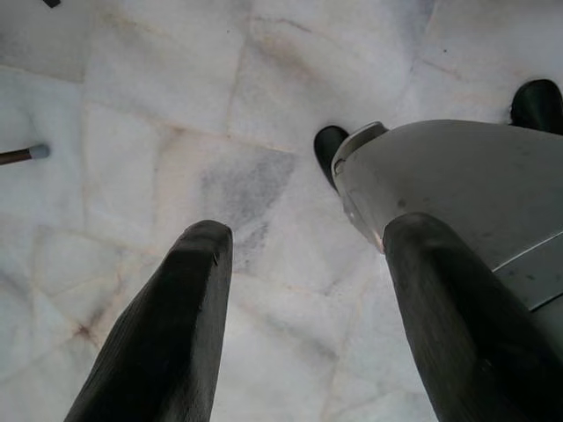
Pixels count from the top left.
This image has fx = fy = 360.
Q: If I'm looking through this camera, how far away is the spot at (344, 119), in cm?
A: 60.8
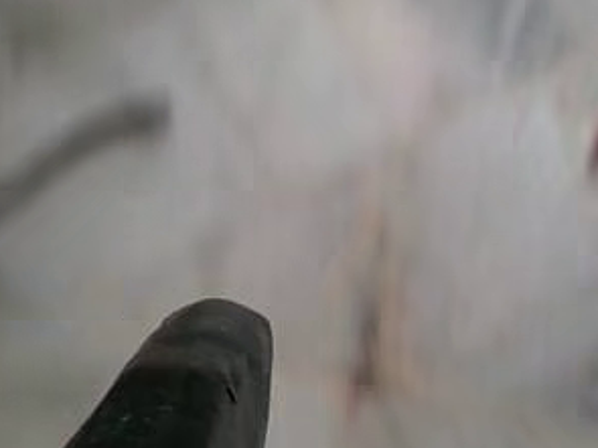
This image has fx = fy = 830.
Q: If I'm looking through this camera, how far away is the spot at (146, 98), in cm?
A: 100.2
